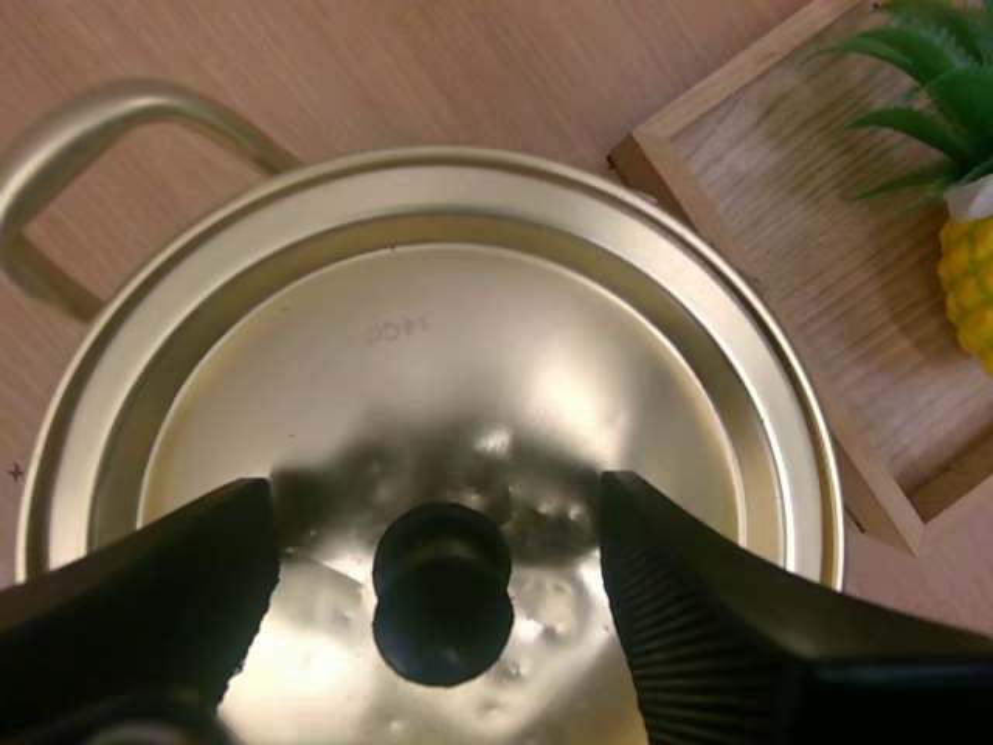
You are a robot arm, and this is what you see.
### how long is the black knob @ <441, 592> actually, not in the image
3.4 cm

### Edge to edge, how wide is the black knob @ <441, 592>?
2.3 cm

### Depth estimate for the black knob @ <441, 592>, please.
9.9 cm

